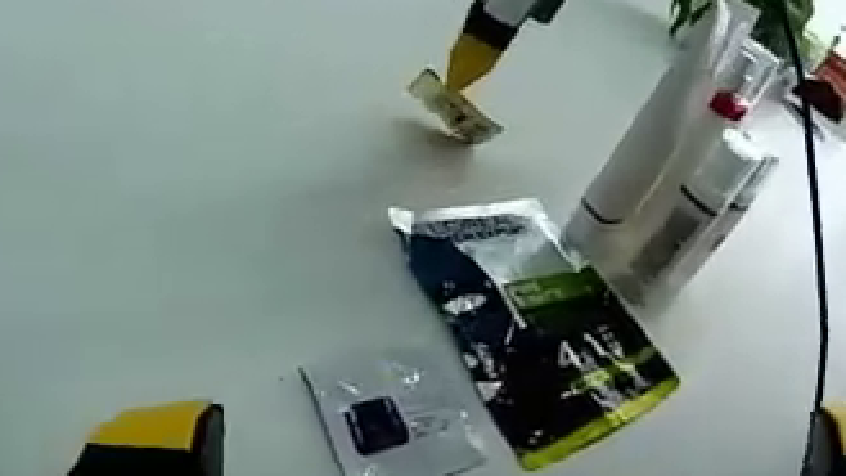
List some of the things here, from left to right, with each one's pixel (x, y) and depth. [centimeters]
- white bottle: [680, 243]; 31.0 cm
- white tube: [680, 274]; 33.8 cm

